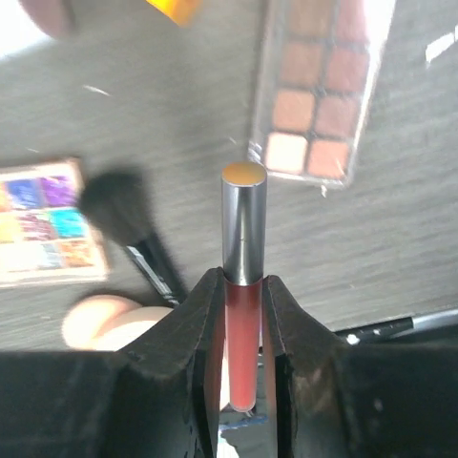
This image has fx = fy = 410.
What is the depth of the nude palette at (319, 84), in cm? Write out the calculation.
Physical size ≈ 5.3 cm
Edge pixels: (260, 73), (371, 95)
Size in pixels = √((371 − 260)² + (95 − 73)²) = 113 px
Distance from the camera = focal length × physical size ÷ size in pixels = 410 × 5.3 ÷ 113 = 19.2 cm
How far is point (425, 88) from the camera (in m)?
0.196
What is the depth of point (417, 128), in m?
0.204
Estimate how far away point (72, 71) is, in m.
0.197
